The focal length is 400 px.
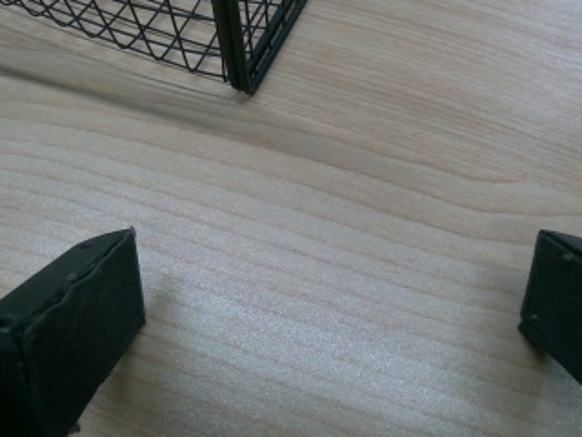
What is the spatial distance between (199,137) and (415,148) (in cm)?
6.6

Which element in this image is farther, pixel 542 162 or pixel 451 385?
pixel 542 162

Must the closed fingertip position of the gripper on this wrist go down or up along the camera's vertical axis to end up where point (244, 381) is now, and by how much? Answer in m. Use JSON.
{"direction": "down", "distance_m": 0.030}

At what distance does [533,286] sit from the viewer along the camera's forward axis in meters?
0.08

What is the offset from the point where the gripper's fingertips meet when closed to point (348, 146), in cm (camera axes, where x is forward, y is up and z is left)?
(0.6, 2.8, -0.7)

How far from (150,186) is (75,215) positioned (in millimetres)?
21

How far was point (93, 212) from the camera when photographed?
0.362 ft

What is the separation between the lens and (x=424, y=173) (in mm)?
114

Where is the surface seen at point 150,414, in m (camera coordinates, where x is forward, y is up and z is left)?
(0.087, -0.043, 0.031)

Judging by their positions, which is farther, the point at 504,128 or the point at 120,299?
the point at 504,128

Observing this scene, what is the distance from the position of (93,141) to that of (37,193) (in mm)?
22

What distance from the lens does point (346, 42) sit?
0.456 feet

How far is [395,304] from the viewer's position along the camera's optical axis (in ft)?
0.32

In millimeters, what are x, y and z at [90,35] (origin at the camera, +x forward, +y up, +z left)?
(141, 65, 72)

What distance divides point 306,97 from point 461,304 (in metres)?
0.08

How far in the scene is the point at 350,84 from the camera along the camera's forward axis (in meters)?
0.13

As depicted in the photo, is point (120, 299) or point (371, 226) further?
point (371, 226)

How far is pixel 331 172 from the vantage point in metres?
0.12

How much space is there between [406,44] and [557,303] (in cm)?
10.1

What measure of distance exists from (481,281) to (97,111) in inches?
4.87

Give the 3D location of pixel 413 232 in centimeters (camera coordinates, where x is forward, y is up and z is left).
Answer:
(10.6, -0.4, -3.3)

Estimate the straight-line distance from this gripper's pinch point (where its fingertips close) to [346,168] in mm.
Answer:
22

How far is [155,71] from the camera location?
134 mm

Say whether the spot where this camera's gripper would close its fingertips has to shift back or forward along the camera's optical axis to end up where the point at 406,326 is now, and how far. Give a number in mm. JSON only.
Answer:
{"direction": "back", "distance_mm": 18}

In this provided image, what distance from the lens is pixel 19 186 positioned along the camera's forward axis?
0.375 ft
